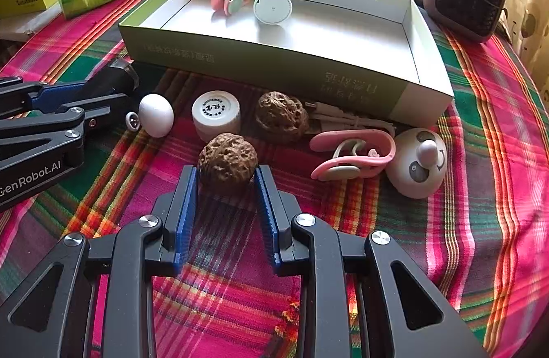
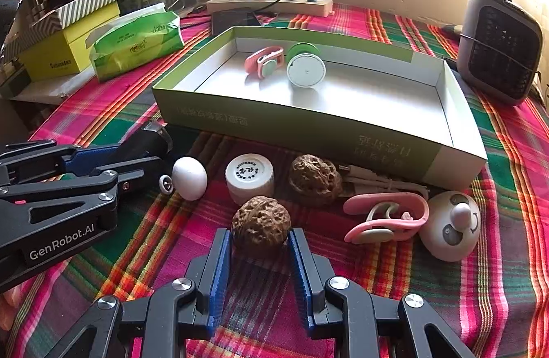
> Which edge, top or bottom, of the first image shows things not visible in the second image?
Bottom.
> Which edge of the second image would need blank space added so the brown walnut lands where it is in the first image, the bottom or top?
Bottom.
